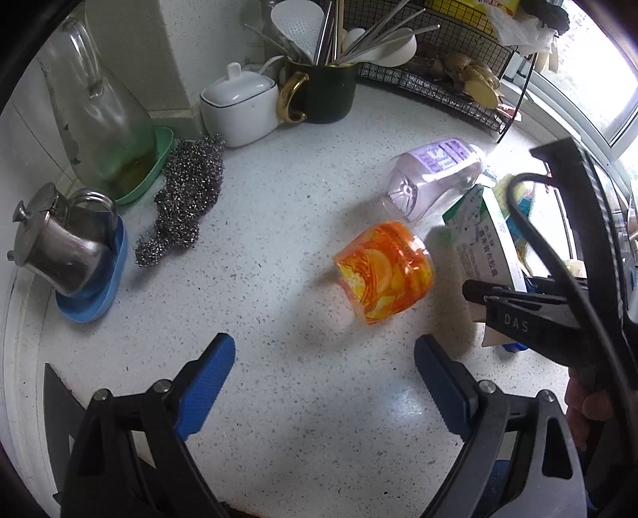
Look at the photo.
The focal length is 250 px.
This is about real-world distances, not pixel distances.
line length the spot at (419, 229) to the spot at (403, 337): 103 millimetres
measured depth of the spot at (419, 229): 215 millimetres
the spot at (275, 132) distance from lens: 253 millimetres
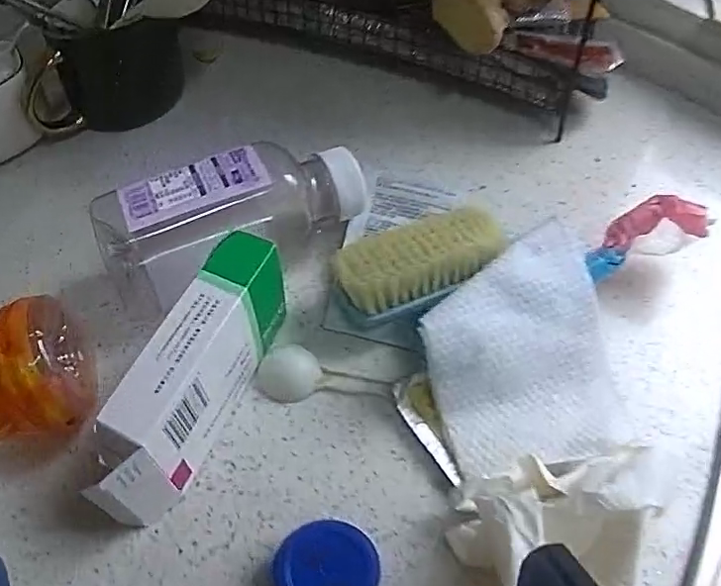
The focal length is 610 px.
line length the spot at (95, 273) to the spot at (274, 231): 111 millimetres
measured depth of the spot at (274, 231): 295 millimetres
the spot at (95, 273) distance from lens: 318 millimetres
